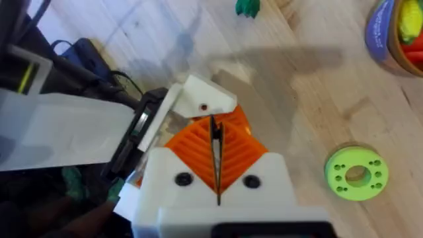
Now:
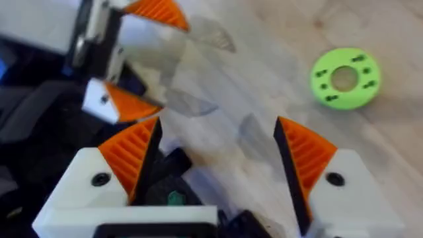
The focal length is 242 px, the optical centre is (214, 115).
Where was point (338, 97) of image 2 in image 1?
[346, 189]
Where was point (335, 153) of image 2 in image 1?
on the gripper
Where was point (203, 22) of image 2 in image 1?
[231, 78]
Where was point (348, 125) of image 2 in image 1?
[346, 207]
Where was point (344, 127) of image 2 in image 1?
[342, 209]
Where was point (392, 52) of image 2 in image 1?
[399, 159]
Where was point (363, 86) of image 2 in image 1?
[370, 186]
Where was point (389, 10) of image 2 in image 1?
[410, 124]
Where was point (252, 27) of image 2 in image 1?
[283, 100]
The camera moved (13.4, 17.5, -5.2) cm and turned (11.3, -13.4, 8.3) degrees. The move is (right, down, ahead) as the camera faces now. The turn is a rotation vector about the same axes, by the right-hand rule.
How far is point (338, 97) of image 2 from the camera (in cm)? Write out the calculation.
Same point in image 1: (346, 189)
Lens distortion: small
Without the rotation = (346, 189) rotated by (-11.3, 13.4, -8.3) degrees = (466, 235)
Disparity in y = 235 - 97 = 138 px
Pixels from centre = 235 - 115 = 120 px
Depth = (focal length · move down - pixels from centre · move ahead) / disparity = (242 · 17.5 - 120 · (-5.2)) / 138 = (4235 - (-624)) / 138 = 4859 / 138 = 35.2 cm
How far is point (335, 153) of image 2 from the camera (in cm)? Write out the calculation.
Same point in image 1: it moves with the camera, so can't triangulate
Depth ≈ 11.5 cm
